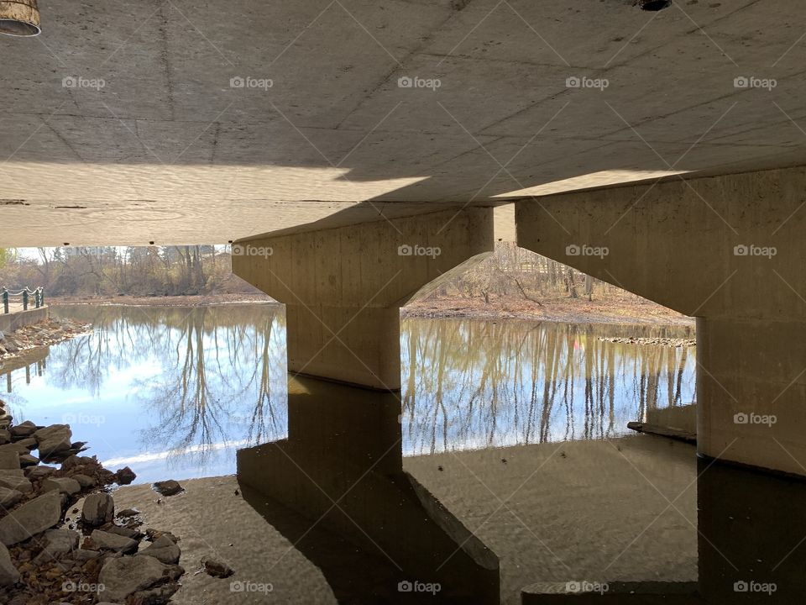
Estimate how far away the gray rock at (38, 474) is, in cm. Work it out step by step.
Edge pixels: (25, 476), (57, 468)
Actual span ≈ 41.0 cm
Apparent span = √((57 − 25)² + (476 − 468)²) = 33 px
Focal length ≈ 600 px
Depth = focal length × actual span ÷ apparent span = 600 × 41.0 ÷ 33 = 745.5 cm
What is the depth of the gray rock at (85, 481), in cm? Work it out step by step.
Edge pixels: (71, 476), (96, 485)
Actual span ≈ 32.5 cm
Apparent span = √((96 − 71)² + (485 − 476)²) = 27 px
Depth = focal length × actual span ÷ apparent span = 600 × 32.5 ÷ 27 = 722.2 cm
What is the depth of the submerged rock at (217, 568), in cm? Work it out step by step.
Edge pixels: (200, 561), (234, 573)
Actual span ≈ 32.2 cm
Apparent span = √((234 − 200)² + (573 − 561)²) = 36 px
Depth = focal length × actual span ÷ apparent span = 600 × 32.2 ÷ 36 = 536.7 cm
